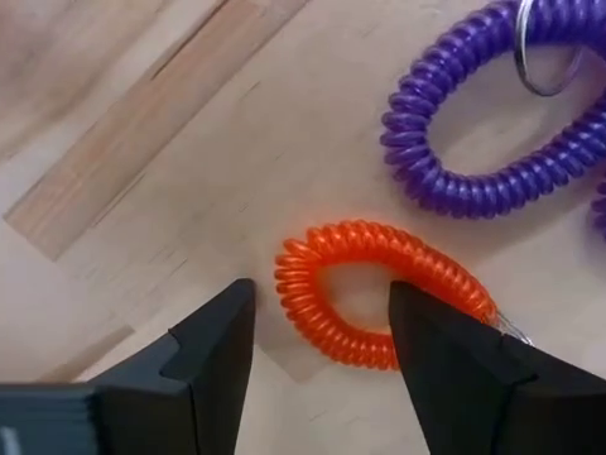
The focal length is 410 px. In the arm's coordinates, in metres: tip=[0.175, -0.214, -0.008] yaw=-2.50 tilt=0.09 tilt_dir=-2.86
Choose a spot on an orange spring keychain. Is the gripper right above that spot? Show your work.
Orange spring keychain: at (376, 293)
Going straight down, the gripper lands at: (330, 303)
Gap right in the image: about 0.013 m
Gap up in the image: about 0.002 m
Image right, in the arm's axes = (cos(yaw), sin(yaw)) = (cos(-2.50), sin(-2.50)) = (-0.801, -0.598)
Image up, in the arm's axes = (-sin(yaw), cos(yaw)) = (0.598, -0.801)
Move = gap right * image right + gap up * image up = 0.013 * (-0.801, -0.598) + 0.002 * (0.598, -0.801) = (-0.009, -0.009) m
Target = tip + move = (0.175, -0.214) + (-0.009, -0.009) = (0.166, -0.223) m
Length of the move = sqrt((-0.009)^2 + (-0.009)^2) = 0.013 m
Lined up (within 0.02 m)? 0.013 < 0.02, so yes
